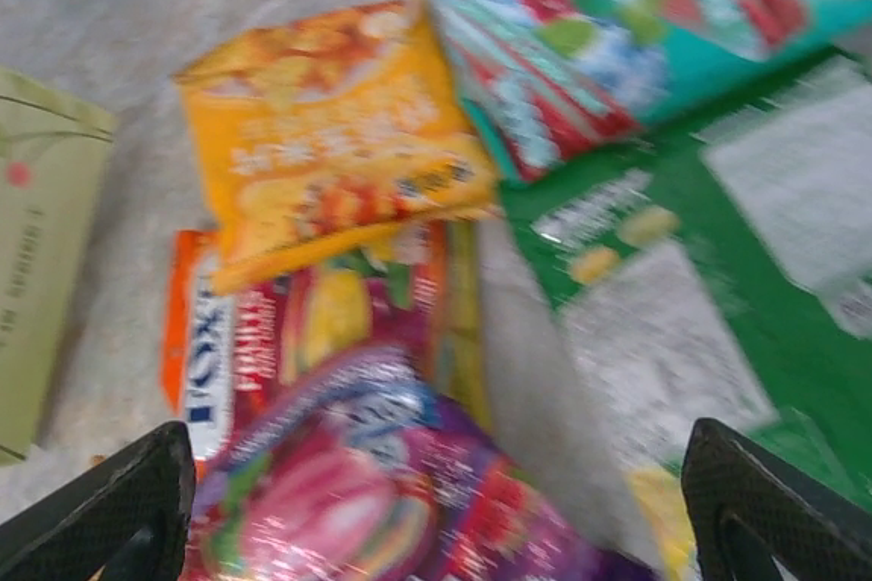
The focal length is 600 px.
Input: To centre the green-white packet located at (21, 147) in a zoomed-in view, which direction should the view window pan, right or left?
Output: left
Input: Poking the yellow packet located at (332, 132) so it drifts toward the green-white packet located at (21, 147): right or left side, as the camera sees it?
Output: right
